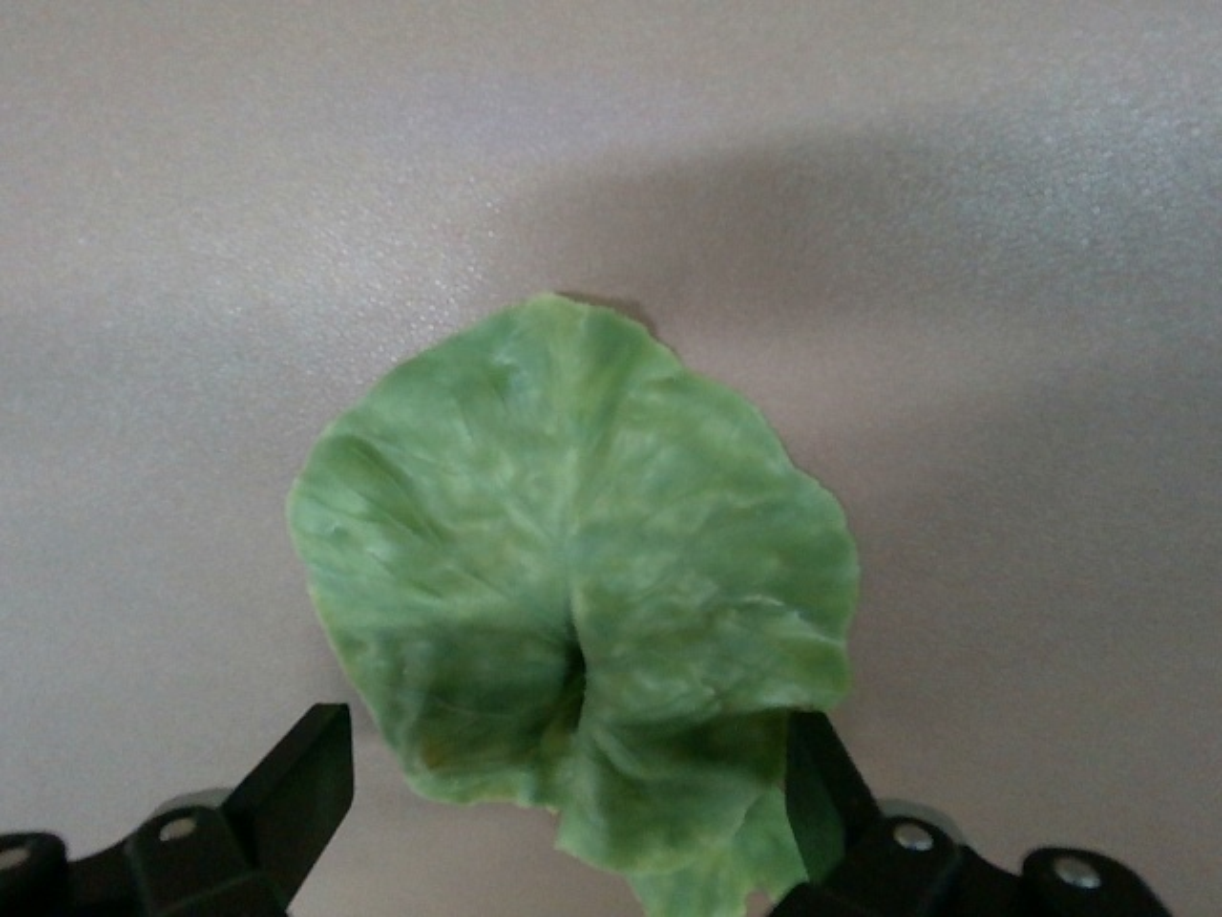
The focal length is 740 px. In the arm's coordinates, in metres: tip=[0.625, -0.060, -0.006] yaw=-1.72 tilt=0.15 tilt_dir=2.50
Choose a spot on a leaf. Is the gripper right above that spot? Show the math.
Leaf: pixel (575, 614)
Spot straight below the gripper: (570, 746)
Gap right in the picture ≈ 0.005 m
Gap up in the picture ≈ 0.037 m
Picture right, in the arm's axes = (cos(yaw), sin(yaw)) = (cos(-1.72), sin(-1.72)) = (-0.149, -0.989)
Picture up, in the arm's axes = (-sin(yaw), cos(yaw)) = (0.989, -0.149)
Move = gap right × picture right + gap up × picture up = 0.005 × (-0.149, -0.989) + 0.037 × (0.989, -0.149) = (0.036, -0.010) m
Target = tip + move = (0.625, -0.060) + (0.036, -0.010) = (0.661, -0.070) m
Length of the move = √(0.036² + (-0.010)²) = 0.037 m
Lined up (within 0.02 m)? 0.037 ≥ 0.02, so no
